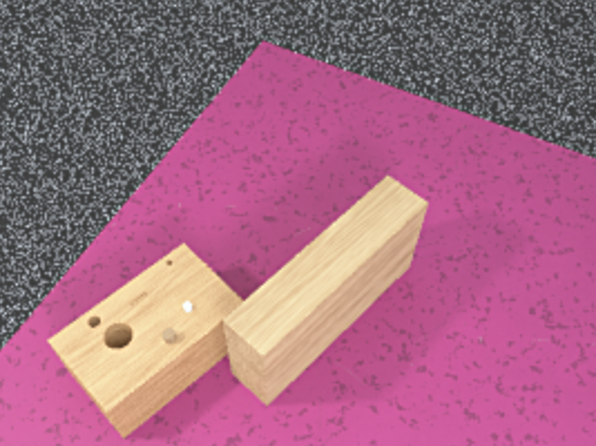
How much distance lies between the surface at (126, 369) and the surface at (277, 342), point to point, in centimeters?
around 14.8 cm
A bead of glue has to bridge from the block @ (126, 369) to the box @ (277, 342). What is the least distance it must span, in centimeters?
around 1.8 cm
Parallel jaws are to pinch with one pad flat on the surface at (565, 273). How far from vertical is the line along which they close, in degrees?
around 0 degrees
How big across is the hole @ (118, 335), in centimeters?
around 2.8 cm
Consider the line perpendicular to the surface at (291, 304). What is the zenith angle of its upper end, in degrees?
around 0 degrees
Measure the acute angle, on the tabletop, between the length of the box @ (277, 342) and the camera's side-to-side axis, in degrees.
around 47 degrees
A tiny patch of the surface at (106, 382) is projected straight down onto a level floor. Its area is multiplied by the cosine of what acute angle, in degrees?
around 0 degrees
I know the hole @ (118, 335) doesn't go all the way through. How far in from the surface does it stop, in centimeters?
around 4.5 cm
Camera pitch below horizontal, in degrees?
around 53 degrees
